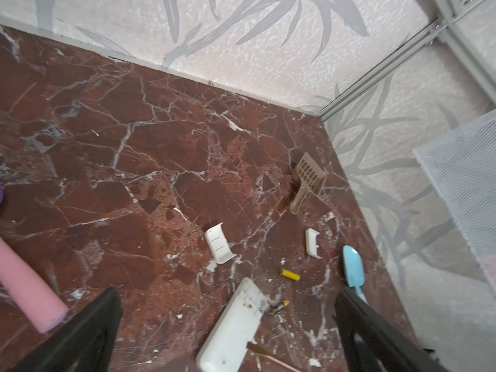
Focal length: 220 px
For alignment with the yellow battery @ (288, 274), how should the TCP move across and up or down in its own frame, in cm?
12 to the right, 25 down

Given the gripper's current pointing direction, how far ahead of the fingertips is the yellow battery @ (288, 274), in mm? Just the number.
226

